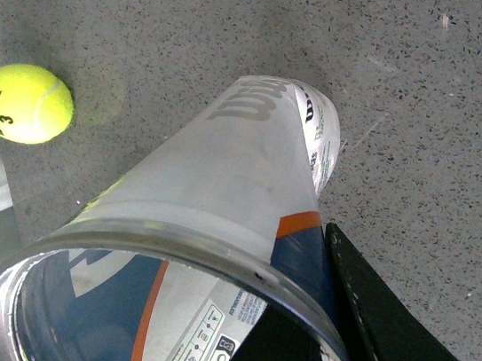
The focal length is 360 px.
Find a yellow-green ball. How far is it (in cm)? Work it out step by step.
Position in the image: (36, 103)
Opposite edges: (36, 66), (36, 143)
Apparent span = 143 - 66 = 77 px
Physical span ≈ 6.7 cm
Distance = focal length · physical span / apparent span = 360 · 6.7 / 77 = 31.3 cm
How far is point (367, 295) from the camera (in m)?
0.069
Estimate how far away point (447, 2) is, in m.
0.207
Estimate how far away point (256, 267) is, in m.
0.062
